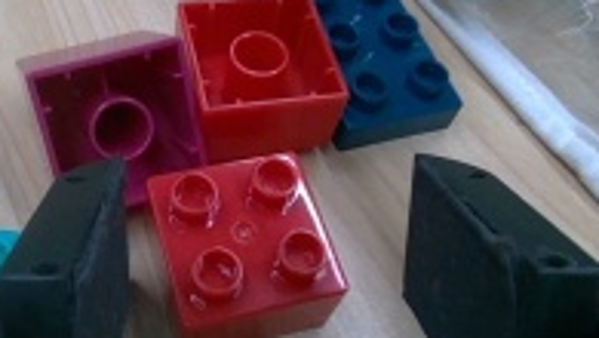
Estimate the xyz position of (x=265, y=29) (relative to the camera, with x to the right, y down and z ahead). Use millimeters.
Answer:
(-8, -33, 156)

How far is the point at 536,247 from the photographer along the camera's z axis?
0.08 metres

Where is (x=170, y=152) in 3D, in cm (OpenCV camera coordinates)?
(-2.8, -0.4, 13.9)

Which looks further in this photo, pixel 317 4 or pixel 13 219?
pixel 317 4

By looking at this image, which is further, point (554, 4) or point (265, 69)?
point (554, 4)

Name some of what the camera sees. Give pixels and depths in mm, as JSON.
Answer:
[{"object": "red block", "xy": [250, 247], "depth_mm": 124}]

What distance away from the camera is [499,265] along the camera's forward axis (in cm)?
7.8

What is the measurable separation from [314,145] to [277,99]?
27 millimetres

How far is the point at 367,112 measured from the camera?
159mm

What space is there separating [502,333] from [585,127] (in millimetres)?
115

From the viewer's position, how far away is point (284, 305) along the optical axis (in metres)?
0.12

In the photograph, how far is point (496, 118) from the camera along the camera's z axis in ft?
0.59

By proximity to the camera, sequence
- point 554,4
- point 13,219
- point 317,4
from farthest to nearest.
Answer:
point 554,4, point 317,4, point 13,219

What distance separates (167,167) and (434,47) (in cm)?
8.8

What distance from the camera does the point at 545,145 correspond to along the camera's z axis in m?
0.18

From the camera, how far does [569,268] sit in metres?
0.07

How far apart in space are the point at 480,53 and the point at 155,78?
0.305 ft

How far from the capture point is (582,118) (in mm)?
182
